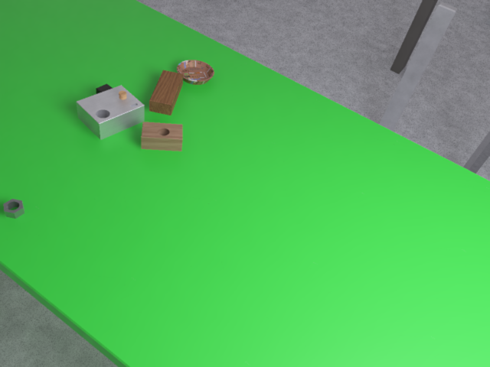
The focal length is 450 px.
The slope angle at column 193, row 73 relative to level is 0 deg.
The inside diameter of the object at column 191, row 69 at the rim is 76 mm.
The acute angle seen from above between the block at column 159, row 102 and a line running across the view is 83 deg.
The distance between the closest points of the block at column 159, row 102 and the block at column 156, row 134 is 59 mm.
